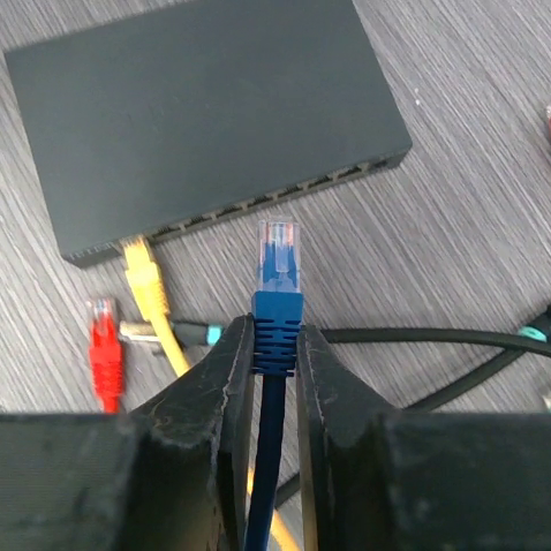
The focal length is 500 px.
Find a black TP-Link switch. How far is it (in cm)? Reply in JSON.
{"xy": [206, 107], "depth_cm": 21.8}
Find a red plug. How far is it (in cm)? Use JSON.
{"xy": [105, 346], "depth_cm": 21.4}
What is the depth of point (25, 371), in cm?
21.9
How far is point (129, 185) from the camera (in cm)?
21.0
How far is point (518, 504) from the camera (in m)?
0.031
